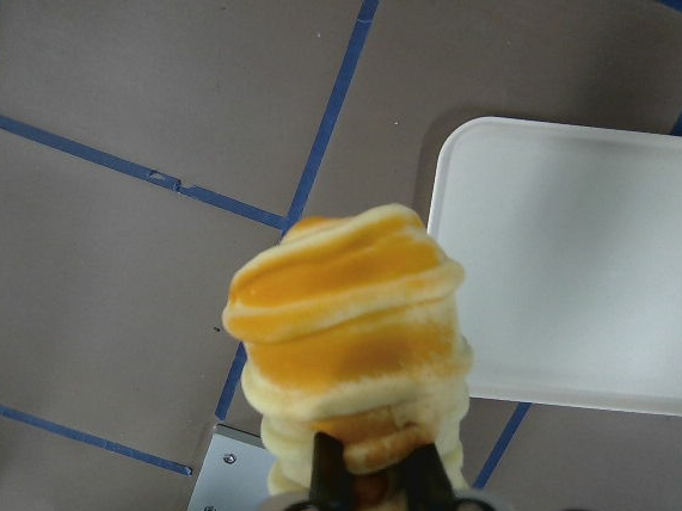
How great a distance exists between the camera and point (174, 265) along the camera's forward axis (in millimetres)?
430

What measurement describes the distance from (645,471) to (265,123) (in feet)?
1.424

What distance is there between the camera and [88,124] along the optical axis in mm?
400

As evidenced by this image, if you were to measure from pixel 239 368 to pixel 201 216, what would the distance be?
12.9 centimetres

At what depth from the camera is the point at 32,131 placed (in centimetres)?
40.2

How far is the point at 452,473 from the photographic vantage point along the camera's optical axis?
158 millimetres

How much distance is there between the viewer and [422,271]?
150 mm

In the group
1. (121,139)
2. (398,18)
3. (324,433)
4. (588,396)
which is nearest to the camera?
(324,433)

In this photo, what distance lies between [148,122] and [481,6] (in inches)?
9.60

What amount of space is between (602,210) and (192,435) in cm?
37.7

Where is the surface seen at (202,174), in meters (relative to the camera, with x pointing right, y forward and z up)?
(-0.102, 0.410, 0.059)

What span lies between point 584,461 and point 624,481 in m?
0.043

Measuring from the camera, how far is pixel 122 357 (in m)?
0.454

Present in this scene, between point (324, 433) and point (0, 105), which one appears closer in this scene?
point (324, 433)

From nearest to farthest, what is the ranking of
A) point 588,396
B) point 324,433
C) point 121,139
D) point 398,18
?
point 324,433, point 398,18, point 121,139, point 588,396

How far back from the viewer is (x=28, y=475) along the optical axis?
1.603ft

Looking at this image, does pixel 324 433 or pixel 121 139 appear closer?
pixel 324 433

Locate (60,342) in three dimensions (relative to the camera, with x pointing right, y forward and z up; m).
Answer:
(-0.230, 0.450, -0.071)

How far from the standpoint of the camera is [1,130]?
1.318ft

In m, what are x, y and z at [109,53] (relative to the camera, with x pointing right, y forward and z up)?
(-0.161, 0.386, 0.141)

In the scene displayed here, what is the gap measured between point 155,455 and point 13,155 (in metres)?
0.272

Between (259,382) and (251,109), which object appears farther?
(251,109)

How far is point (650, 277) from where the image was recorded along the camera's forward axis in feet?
1.407
